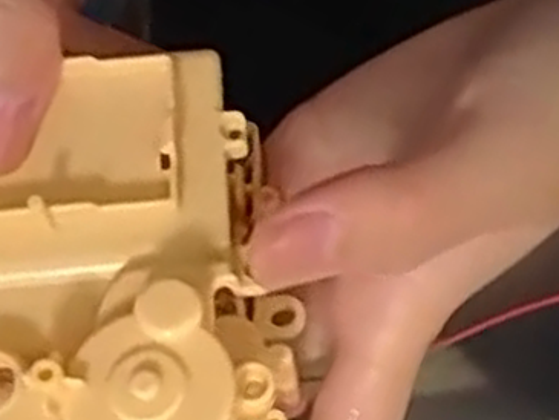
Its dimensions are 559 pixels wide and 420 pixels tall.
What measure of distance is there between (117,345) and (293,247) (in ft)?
0.11

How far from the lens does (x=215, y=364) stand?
186mm

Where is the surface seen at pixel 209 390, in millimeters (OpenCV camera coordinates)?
(-11, 30, 184)

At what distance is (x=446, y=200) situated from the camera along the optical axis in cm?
18.4

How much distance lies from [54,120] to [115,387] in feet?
0.19

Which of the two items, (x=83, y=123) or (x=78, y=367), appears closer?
(x=78, y=367)

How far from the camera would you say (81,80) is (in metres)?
0.22

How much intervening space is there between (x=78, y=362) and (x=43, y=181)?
0.135 feet

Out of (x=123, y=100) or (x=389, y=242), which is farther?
(x=123, y=100)

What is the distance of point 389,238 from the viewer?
184 mm

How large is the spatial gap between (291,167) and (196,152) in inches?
1.65

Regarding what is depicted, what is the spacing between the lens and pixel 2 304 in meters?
0.20

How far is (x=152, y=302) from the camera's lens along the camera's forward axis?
18.9 cm

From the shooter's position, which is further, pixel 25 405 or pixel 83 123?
pixel 83 123

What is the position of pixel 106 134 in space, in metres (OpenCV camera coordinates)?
(-0.033, -0.015, 0.215)

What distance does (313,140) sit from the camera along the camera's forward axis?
0.815 feet

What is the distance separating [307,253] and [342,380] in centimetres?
4.7

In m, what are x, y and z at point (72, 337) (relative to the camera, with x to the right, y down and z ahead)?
(-0.037, 0.023, 0.201)

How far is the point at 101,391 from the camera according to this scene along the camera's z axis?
18.4 cm

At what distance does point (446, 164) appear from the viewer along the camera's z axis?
0.603 feet

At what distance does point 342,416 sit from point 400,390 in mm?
13
